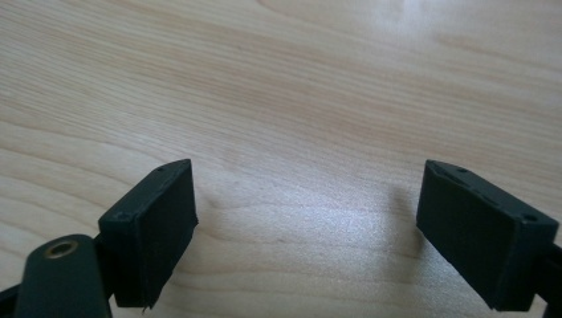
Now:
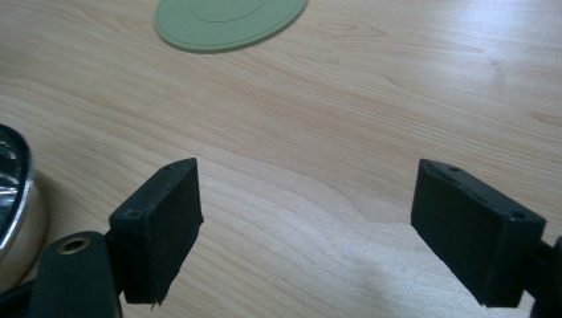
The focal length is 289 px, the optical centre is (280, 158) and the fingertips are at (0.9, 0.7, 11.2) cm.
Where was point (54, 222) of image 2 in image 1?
out of view
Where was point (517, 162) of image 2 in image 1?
[415, 100]
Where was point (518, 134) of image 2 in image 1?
[417, 63]
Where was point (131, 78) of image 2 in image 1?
out of view
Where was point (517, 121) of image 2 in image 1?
[416, 45]
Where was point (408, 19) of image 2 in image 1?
out of view
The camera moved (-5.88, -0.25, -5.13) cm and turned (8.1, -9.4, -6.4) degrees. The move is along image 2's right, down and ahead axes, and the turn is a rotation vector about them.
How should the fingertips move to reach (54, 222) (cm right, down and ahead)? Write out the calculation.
In image 1: out of view, so can't triangulate
Depth ≈ 18.8 cm
Right of the camera = (x − centre x) × depth ÷ focal length = (54 − 280) × 18.8 ÷ 289 = -14.7 cm
Down from the camera = (y − centre y) × depth ÷ focal length = (222 − 158) × 18.8 ÷ 289 = 4.2 cm
From the fingertips = (right, down, depth) − fingertips = (-14.7, 4.2, 18.8) − (0.9, 0.7, 11.2) = (-15.6, 3.5, 7.6) cm
If I closed now, would that point be between the fingertips? no
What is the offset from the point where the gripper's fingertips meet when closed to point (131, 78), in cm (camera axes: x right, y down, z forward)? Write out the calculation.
In image 1: out of view, so can't triangulate
Depth ≈ 25.4 cm
Right of the camera = (x − centre x) × depth ÷ focal length = (131 − 280) × 25.4 ÷ 289 = -13.1 cm
Down from the camera = (y − centre y) × depth ÷ focal length = (78 − 158) × 25.4 ÷ 289 = -7.0 cm
From the fingertips = (right, down, depth) − fingertips = (-13.1, -7.0, 25.4) − (0.9, 0.7, 11.2) = (-14.0, -7.7, 14.2) cm
If I closed now, would that point be between the fingertips? no
